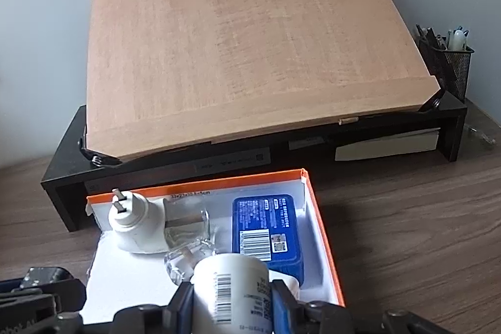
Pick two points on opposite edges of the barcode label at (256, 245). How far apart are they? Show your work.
Real size ≈ 2.5 cm
Edge pixels: (239, 247), (269, 244)
Size in the image = sqrt((269 - 239)^2 + (247 - 244)^2) = 30 px
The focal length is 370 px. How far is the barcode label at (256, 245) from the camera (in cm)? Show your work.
Depth = focal length * real size / size in the image = 370 * 2.5 / 30 = 30.8 cm
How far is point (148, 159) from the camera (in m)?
0.352
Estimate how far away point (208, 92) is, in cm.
36.5
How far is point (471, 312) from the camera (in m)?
0.249
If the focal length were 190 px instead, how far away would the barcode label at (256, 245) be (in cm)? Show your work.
Depth = focal length * real size / size in the image = 190 * 2.5 / 30 = 15.8 cm
